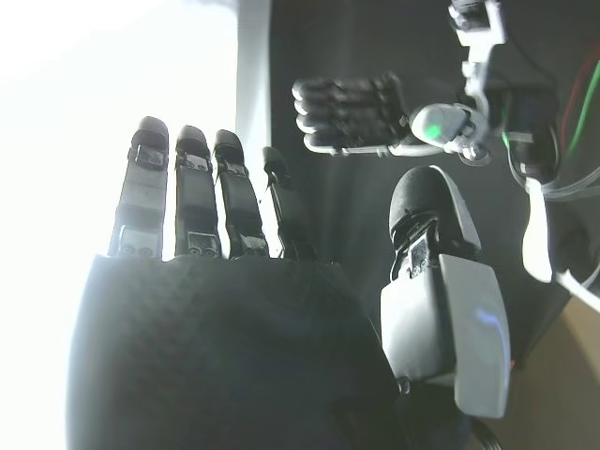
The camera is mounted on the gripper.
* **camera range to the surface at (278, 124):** 0.734 m
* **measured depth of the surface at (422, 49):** 0.698 m
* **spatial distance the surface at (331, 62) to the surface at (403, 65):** 0.168 m
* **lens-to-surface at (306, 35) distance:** 0.696 m
